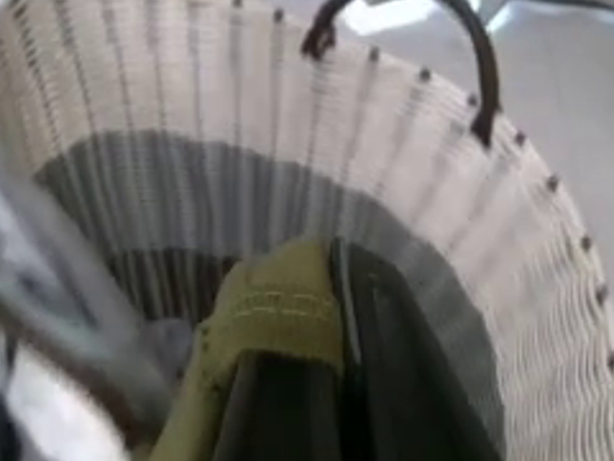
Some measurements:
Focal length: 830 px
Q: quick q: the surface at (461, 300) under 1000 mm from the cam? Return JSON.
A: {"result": true}
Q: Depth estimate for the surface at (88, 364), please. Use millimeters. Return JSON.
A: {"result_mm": 386}
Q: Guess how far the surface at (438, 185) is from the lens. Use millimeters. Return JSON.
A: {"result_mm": 616}
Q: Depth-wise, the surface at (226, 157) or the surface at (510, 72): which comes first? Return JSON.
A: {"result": "surface at (226, 157)"}
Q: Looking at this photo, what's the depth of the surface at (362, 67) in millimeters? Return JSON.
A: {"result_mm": 586}
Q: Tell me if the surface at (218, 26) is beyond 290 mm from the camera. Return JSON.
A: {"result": true}
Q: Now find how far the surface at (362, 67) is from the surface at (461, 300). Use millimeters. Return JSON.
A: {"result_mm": 196}
